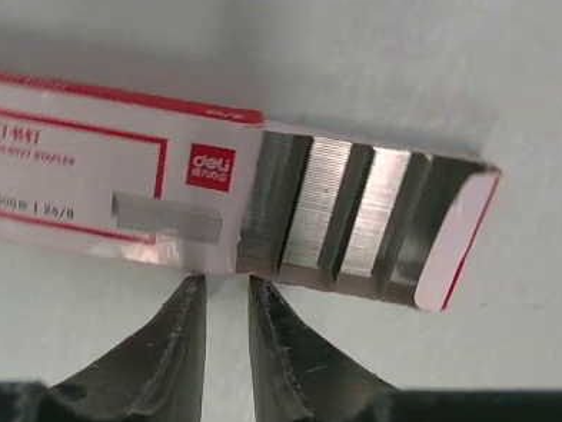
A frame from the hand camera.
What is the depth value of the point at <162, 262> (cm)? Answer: 13 centimetres
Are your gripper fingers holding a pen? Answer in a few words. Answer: No, they aren't.
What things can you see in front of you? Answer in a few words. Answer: An open box of staples and two dark gripper fingers
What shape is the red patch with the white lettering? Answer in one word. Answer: Square
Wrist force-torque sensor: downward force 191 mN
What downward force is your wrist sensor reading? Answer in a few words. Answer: 191 mN
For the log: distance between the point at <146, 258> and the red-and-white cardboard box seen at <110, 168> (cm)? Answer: 2 centimetres
